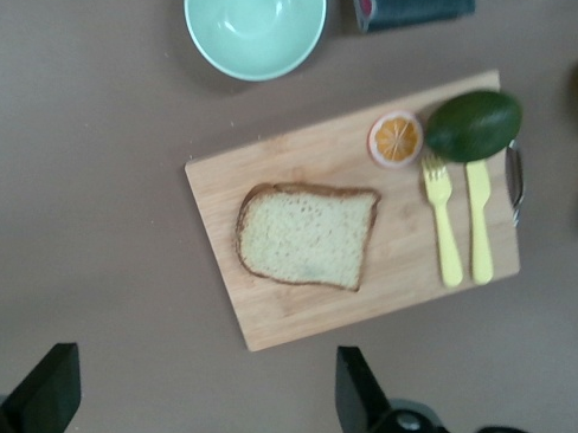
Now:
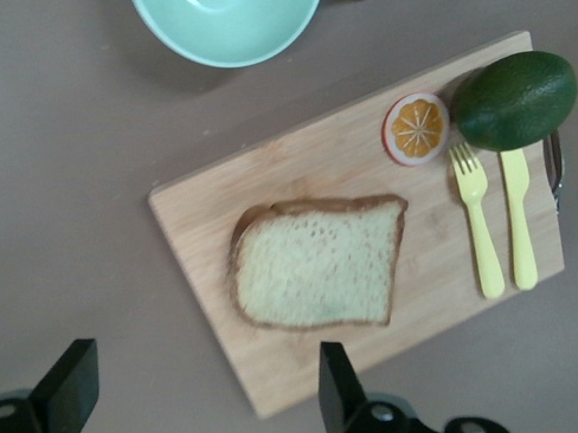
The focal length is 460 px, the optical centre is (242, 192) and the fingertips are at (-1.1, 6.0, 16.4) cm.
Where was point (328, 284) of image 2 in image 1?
[311, 251]
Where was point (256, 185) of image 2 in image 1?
[264, 167]
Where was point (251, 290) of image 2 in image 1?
[251, 246]
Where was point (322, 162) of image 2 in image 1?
[318, 156]
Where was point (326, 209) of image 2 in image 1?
[315, 192]
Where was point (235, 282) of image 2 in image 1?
[239, 238]
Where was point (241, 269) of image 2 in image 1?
[245, 228]
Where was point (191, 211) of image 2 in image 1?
[213, 180]
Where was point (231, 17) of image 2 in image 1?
[258, 42]
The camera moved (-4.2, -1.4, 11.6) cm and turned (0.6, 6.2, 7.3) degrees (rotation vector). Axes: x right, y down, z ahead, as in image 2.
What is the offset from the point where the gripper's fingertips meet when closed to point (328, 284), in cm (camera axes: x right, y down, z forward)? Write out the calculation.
Match in image 1: (311, 251)
Lens distortion: small
With the camera's turn undone = (311, 251) rotated by (-0.6, -6.2, -7.3) degrees = (268, 249)
Disparity in x = 268 - 328 = -60 px
Pixels from centre = 268 - 242 = 26 px
Depth = (focal length * move right - pixels from centre * move ahead) / disparity = (460 * (-4.2) - 26 * 11.6) / (-60) = (-1932 - 301.6) / (-60) = -2233.6 / (-60) = 37.2 cm
Right of the camera = (x - centre x) * depth / focal length = (328 - 242) * 37.2 / 460 = 7.0 cm
Down from the camera = (y - centre y) * depth / focal length = (284 - 192) * 37.2 / 460 = 7.4 cm
From the fingertips = (right, down, depth) - fingertips = (7.0, 7.4, 37.2) - (-1.1, 6.0, 16.4) = (8.1, 1.4, 20.8) cm
Would the fingertips close on that exact spot? no
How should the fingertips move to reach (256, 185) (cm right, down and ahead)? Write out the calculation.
Match in image 1: (264, 167)
Lens distortion: small
With the camera's turn undone = (264, 167) rotated by (-0.6, -6.2, -7.3) degrees = (211, 172)
Disparity in x = 211 - 256 = -45 px
Pixels from centre = 211 - 242 = -31 px
Depth = (focal length * move right - pixels from centre * move ahead) / disparity = (460 * (-4.2) - (-31) * 11.6) / (-45) = (-1932 - (-359.6)) / (-45) = -1572.4 / (-45) = 34.9 cm
Right of the camera = (x - centre x) * depth / focal length = (256 - 242) * 34.9 / 460 = 1.1 cm
Down from the camera = (y - centre y) * depth / focal length = (185 - 192) * 34.9 / 460 = -0.5 cm
From the fingertips = (right, down, depth) - fingertips = (1.1, -0.5, 34.9) - (-1.1, 6.0, 16.4) = (2.2, -6.5, 18.5) cm
Would the fingertips close on that exact spot? no
